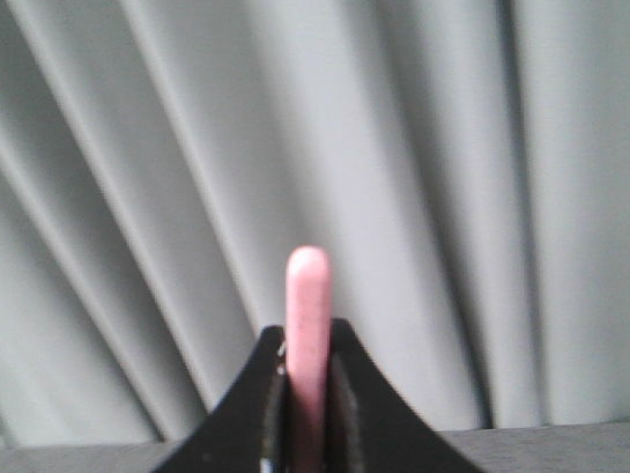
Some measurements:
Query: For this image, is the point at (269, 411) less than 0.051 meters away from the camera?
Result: No
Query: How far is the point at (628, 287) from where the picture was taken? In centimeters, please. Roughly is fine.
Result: 46 centimeters
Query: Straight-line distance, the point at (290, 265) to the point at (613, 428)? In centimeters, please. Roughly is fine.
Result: 50 centimeters
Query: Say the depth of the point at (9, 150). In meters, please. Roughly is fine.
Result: 0.47 meters
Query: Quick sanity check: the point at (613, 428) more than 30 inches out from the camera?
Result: No
